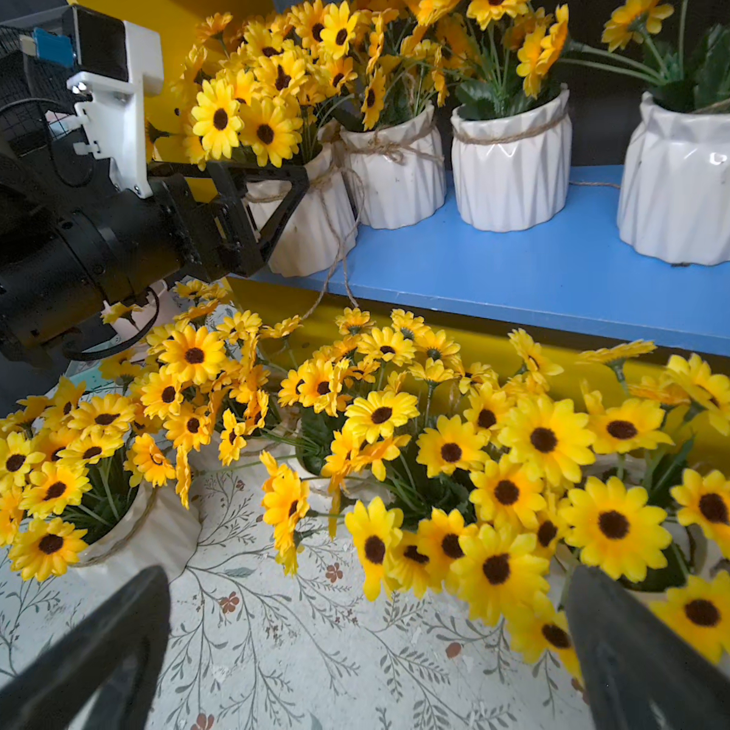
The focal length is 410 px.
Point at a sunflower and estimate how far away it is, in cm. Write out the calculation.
Position in the image: (618, 533)
Opposite edges: (581, 558), (646, 503)
Size in pixels = √((646 - 581)² + (558 - 503)²) = 85 px
True size ≈ 3.6 cm
Depth = focal length · true size / size in pixels = 410 · 3.6 / 85 = 17.4 cm
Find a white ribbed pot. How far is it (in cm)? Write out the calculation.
Position in the image: (508, 176)
Opposite edges: (453, 167), (570, 155)
Size in pixels = √((570 - 453)² + (167 - 155)²) = 118 px
True size ≈ 8.8 cm
Depth = focal length · true size / size in pixels = 410 · 8.8 / 118 = 30.6 cm
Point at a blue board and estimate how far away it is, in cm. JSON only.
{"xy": [561, 275], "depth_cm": 28.5}
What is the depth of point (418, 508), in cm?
24.7
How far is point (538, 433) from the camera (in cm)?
18.5
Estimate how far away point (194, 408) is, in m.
0.32
